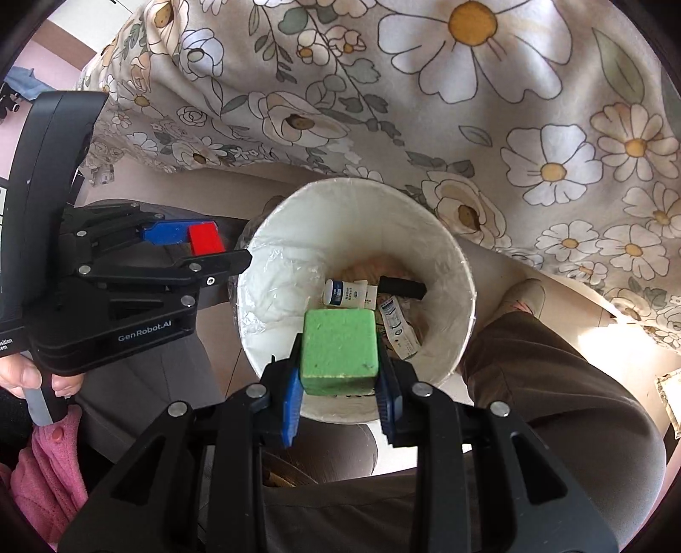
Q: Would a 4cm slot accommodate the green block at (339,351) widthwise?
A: Yes
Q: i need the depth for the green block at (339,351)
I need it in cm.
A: 9.4
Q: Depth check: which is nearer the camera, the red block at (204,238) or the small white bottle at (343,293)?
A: red block
